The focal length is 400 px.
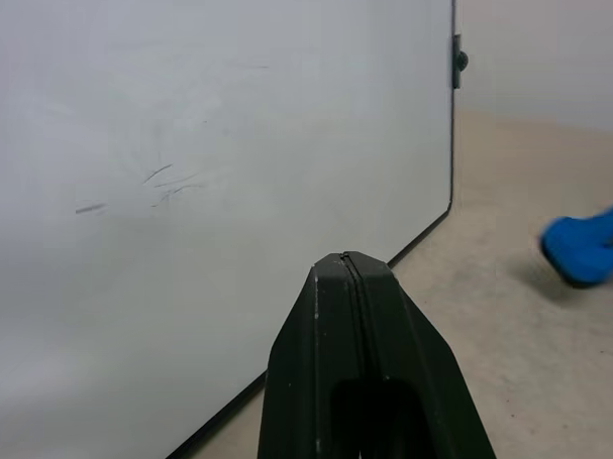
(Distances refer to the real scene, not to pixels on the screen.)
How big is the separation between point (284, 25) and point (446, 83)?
162mm

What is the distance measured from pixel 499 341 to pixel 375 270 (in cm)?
16.0

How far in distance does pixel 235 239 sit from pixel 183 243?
22 mm

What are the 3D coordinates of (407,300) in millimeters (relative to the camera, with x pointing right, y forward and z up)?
(19, 74, -13)

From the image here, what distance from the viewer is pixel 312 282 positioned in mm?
78

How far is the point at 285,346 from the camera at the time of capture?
0.223 feet

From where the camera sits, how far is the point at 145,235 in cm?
12.3

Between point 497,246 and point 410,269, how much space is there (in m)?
0.073

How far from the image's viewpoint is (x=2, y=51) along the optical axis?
9.0 centimetres

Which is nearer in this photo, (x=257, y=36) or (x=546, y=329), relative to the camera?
(x=257, y=36)

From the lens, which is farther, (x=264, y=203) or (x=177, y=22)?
(x=264, y=203)

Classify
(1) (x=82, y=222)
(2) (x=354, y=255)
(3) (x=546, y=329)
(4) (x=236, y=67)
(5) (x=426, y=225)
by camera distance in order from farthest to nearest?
1. (5) (x=426, y=225)
2. (3) (x=546, y=329)
3. (4) (x=236, y=67)
4. (1) (x=82, y=222)
5. (2) (x=354, y=255)

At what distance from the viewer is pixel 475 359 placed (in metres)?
0.195

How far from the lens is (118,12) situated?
10.8 cm

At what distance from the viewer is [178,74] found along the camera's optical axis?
124 millimetres

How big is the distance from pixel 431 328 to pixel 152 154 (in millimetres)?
95

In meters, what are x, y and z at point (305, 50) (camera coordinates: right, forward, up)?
(0.000, 0.164, 0.074)

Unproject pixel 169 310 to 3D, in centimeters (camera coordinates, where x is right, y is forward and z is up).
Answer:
(-4.6, 13.3, -2.7)

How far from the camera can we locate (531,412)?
16.8 cm

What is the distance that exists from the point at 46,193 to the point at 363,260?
0.082 metres

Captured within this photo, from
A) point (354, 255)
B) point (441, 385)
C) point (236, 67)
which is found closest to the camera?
point (441, 385)

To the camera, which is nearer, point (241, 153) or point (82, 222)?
point (82, 222)

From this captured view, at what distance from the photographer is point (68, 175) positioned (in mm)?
104
